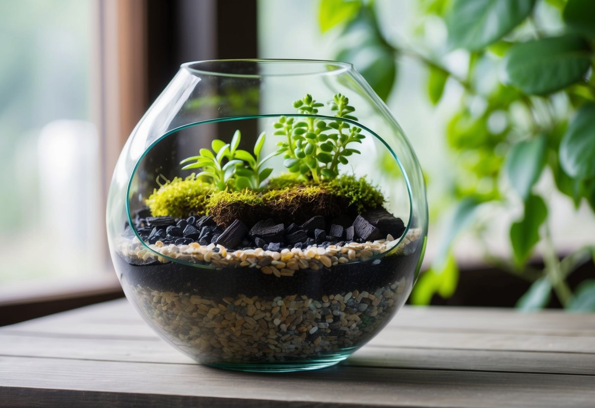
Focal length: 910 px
* **the black charcoal chunk seen at column 385, row 222 observed depth:** 0.572m
* **the glass terrarium seen at column 267, row 215 observed depth:** 0.559m
* **the green leaf seen at column 547, row 63 camera distance:** 0.775m
